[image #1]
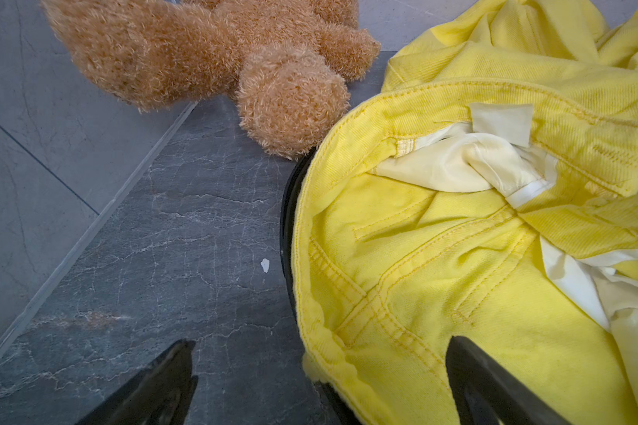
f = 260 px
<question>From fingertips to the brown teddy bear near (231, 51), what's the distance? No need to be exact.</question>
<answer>About 243 millimetres.</answer>
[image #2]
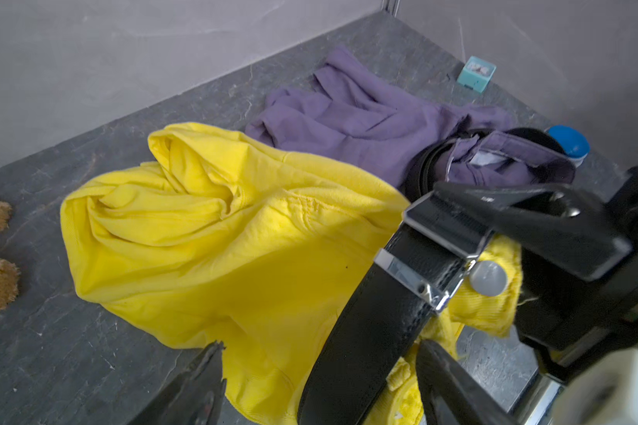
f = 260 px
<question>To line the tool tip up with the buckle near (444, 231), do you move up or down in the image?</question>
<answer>Up.</answer>
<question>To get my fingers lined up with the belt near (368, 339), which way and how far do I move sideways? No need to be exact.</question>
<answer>Right: 23 millimetres.</answer>
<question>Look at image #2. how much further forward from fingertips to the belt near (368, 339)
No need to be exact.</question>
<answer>About 26 millimetres.</answer>
